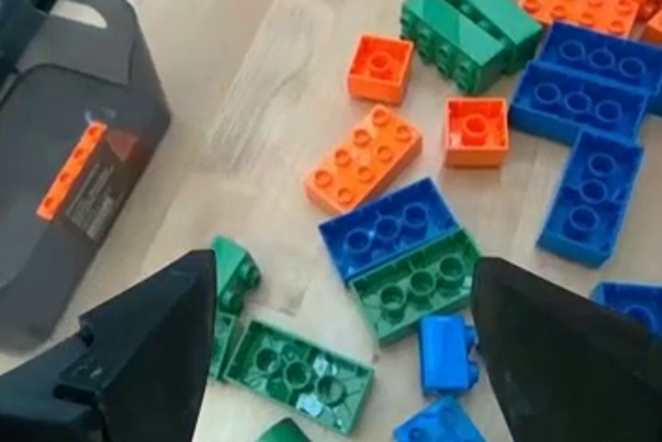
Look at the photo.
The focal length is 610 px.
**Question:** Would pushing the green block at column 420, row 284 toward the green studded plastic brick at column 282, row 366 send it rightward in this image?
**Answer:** No.

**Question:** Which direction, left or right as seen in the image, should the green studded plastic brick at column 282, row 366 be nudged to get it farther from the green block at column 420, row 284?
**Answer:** Left.

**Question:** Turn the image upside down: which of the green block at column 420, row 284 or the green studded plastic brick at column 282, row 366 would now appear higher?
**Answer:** The green studded plastic brick.

